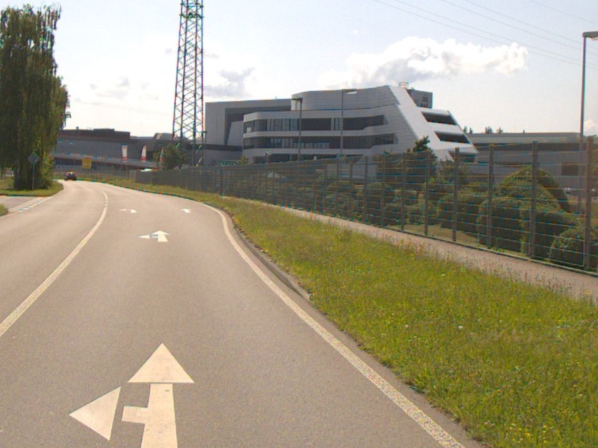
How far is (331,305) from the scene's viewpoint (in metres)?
12.8

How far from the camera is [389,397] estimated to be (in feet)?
25.8

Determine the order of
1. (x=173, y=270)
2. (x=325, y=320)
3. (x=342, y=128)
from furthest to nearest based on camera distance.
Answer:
(x=342, y=128), (x=173, y=270), (x=325, y=320)

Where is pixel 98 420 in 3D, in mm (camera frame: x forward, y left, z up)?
(6884, 1278, -1194)

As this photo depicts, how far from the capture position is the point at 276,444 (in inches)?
254

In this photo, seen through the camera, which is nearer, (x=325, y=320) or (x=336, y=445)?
(x=336, y=445)

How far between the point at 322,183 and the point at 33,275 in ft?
91.6

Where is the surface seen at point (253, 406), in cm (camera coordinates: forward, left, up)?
(738, 31, -118)

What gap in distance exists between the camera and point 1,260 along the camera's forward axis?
18.9 metres

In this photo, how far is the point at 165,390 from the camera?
25.9 feet

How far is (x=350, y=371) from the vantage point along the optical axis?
8857 millimetres

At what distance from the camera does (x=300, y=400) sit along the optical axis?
25.1 feet

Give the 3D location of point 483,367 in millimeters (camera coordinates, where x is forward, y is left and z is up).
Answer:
(8482, -1396, -1044)

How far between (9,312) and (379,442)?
667 cm

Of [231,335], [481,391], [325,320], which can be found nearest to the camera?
[481,391]

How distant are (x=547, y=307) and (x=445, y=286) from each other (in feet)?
8.00

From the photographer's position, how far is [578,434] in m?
6.21

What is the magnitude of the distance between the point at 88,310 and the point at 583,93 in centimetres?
3155

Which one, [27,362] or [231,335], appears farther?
[231,335]

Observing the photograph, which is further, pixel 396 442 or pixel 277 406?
pixel 277 406

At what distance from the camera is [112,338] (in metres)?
10.4

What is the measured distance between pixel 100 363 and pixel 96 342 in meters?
1.16

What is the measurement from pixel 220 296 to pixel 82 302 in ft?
5.99
